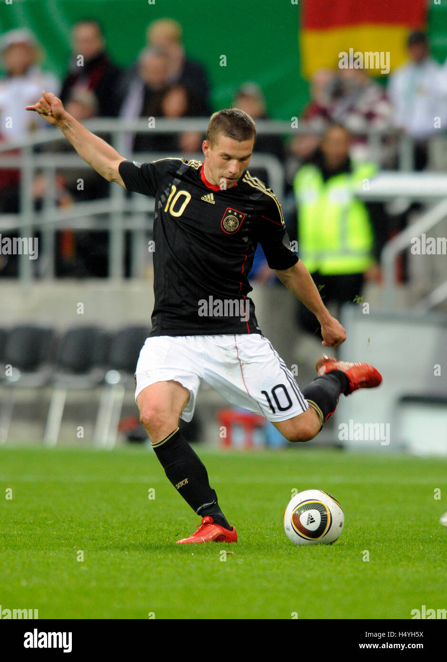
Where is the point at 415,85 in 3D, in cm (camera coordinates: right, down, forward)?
(261, -334, 1495)

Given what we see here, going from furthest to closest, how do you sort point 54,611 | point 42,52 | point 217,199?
point 42,52 → point 217,199 → point 54,611

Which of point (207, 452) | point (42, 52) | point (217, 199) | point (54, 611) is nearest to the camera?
point (54, 611)

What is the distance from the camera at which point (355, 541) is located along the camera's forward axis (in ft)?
20.4

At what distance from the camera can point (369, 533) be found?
21.7 ft

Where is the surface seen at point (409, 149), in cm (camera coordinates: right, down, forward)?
(254, -249, 1507)

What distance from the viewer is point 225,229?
6117mm

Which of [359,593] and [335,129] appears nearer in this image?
[359,593]

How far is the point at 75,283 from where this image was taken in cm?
1512

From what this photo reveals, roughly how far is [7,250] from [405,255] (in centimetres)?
549

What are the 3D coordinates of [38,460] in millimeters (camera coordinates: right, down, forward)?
(-1954, 1364, 11609)

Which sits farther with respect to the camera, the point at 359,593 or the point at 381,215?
the point at 381,215

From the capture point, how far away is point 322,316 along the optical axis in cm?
659

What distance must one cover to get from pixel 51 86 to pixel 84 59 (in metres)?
0.68

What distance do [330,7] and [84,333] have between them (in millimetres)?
6731

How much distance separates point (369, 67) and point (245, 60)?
2093mm

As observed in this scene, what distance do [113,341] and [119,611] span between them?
10211 millimetres

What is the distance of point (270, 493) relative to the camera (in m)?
9.07

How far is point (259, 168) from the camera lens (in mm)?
14375

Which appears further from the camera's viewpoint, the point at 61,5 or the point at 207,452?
the point at 61,5

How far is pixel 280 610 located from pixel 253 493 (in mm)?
4930

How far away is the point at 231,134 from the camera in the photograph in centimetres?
581

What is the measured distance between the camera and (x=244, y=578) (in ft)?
15.7
